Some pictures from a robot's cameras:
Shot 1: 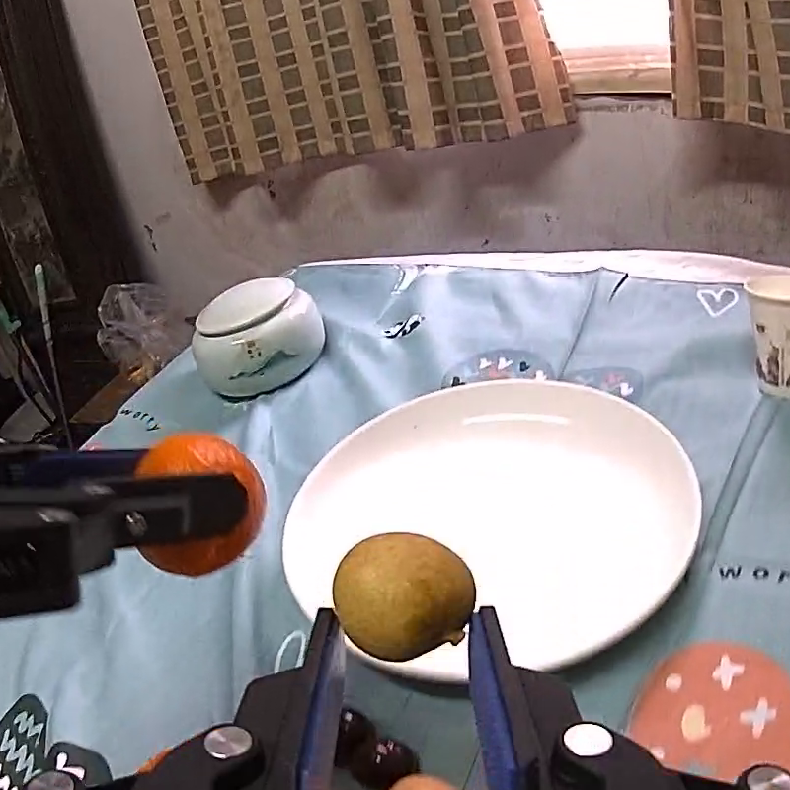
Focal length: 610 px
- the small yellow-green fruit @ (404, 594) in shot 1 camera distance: 0.109 meters.
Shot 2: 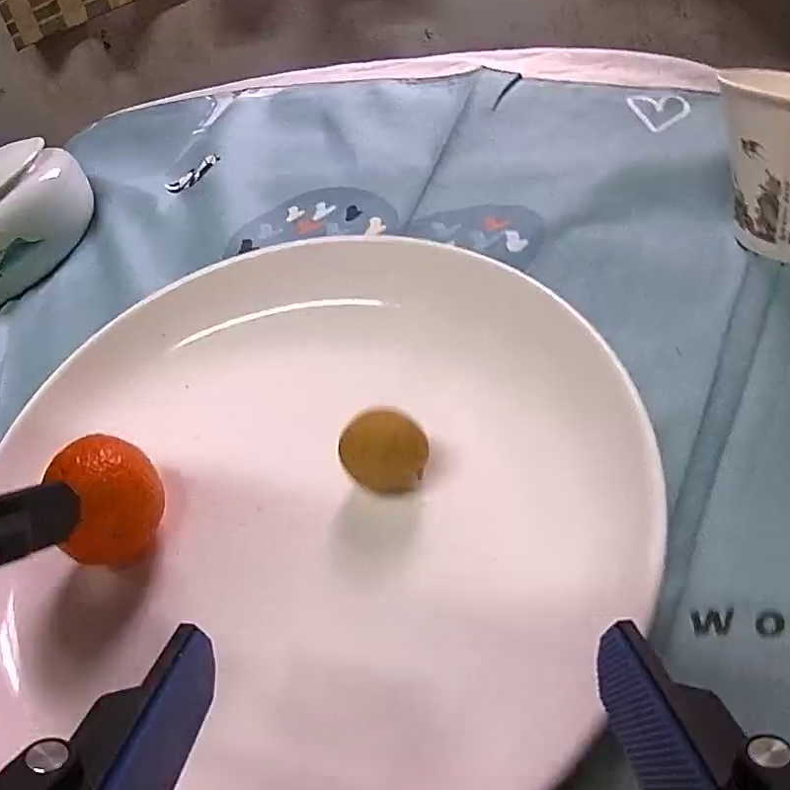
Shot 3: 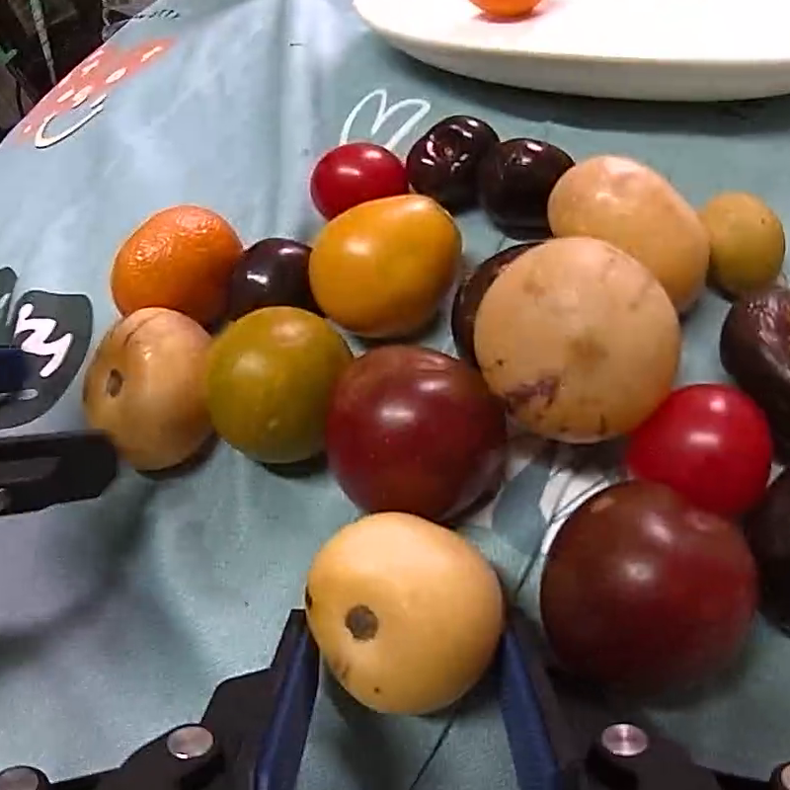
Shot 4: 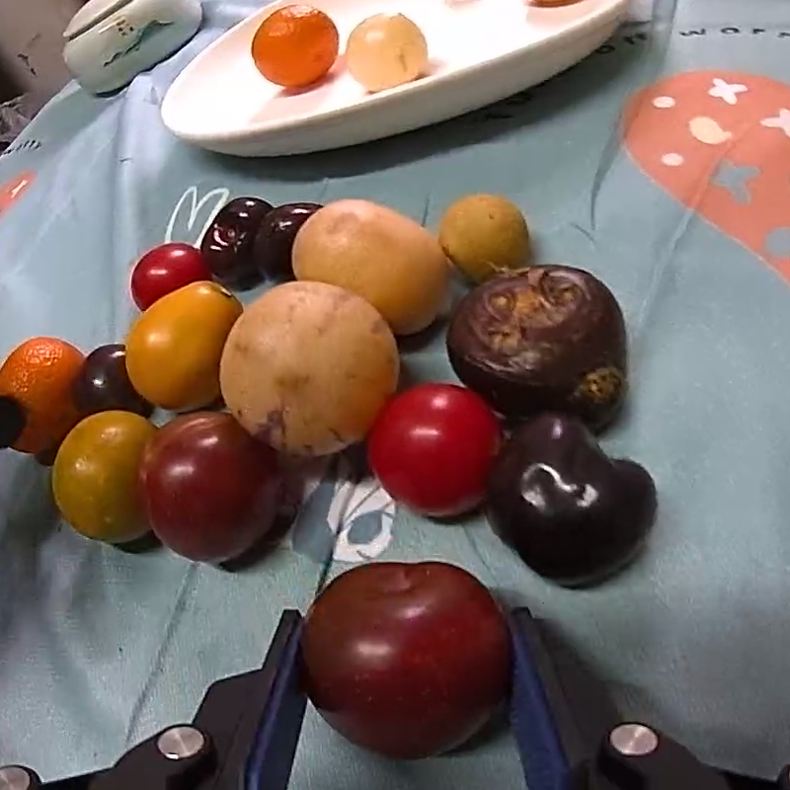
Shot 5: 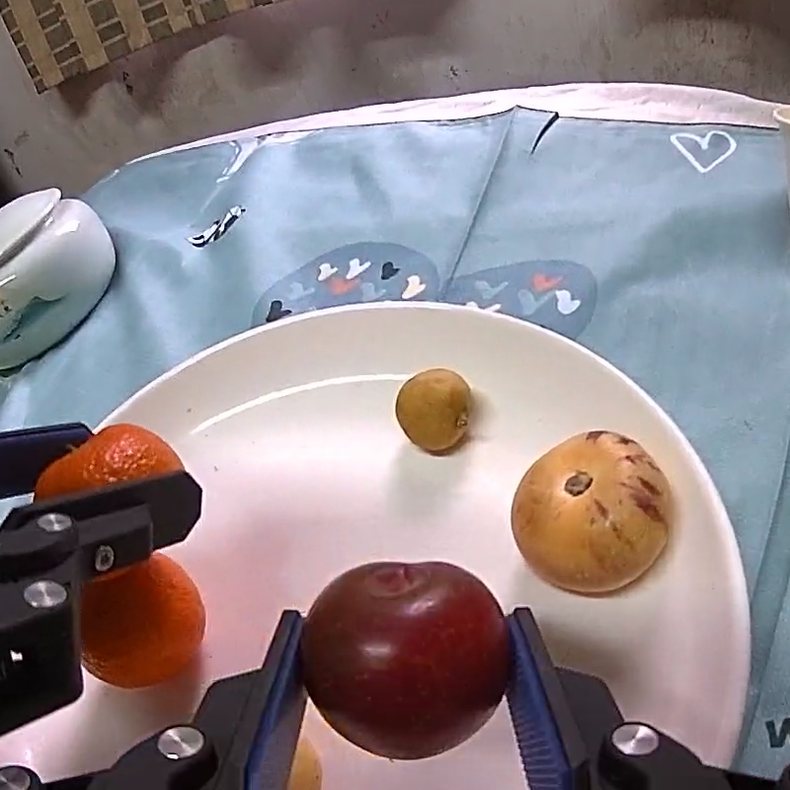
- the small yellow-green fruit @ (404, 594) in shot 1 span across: 0.027 meters.
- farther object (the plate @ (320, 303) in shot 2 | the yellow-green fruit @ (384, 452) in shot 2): The plate.
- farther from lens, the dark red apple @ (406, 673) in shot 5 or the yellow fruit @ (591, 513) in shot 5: The yellow fruit.
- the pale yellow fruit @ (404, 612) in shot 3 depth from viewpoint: 0.100 meters.
